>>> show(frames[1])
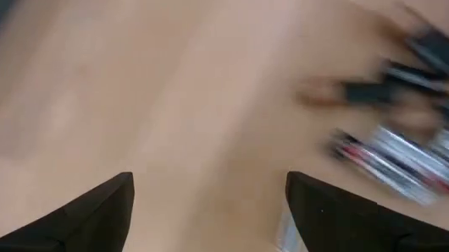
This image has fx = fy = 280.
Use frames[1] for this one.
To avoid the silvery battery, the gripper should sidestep left.
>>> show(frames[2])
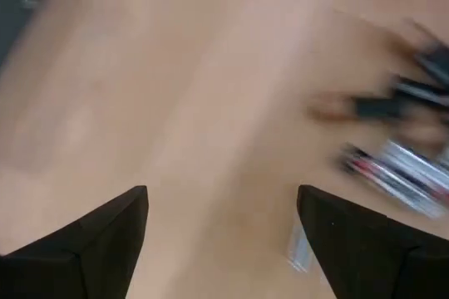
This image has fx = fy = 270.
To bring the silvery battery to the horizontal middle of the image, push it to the left.
